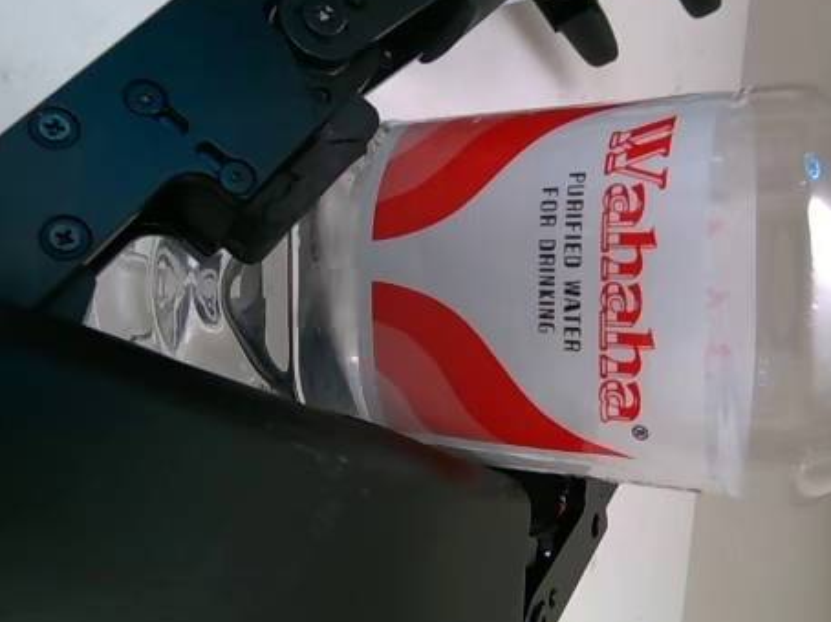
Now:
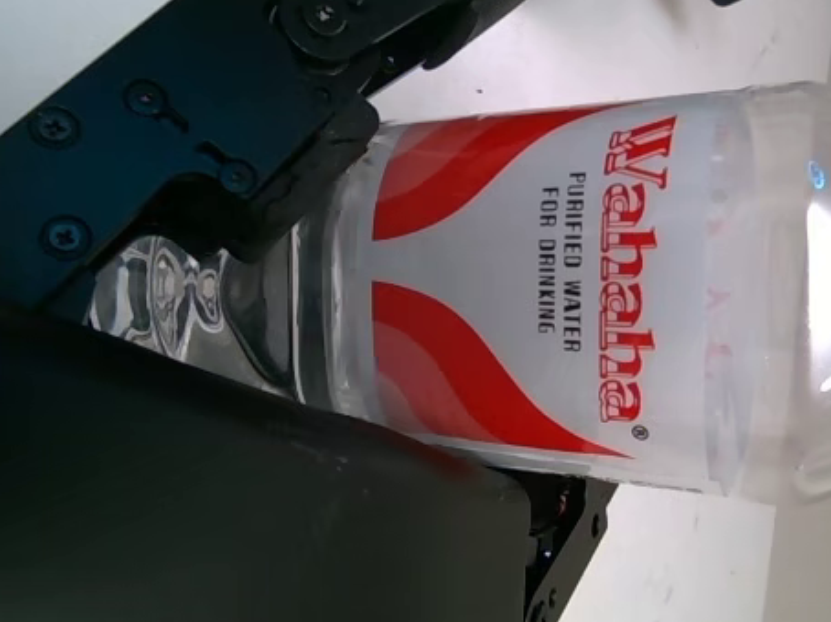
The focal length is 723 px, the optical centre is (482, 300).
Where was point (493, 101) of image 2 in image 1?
hidden
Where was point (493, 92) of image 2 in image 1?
hidden
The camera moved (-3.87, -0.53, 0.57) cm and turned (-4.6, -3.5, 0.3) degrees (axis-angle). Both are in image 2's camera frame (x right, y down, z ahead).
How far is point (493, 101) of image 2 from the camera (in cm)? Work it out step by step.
Match in image 1: hidden, so can't triangulate
Depth by eye ≈ 26.2 cm
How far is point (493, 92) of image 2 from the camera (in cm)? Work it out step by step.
Match in image 1: hidden, so can't triangulate
Depth by eye ≈ 26.2 cm
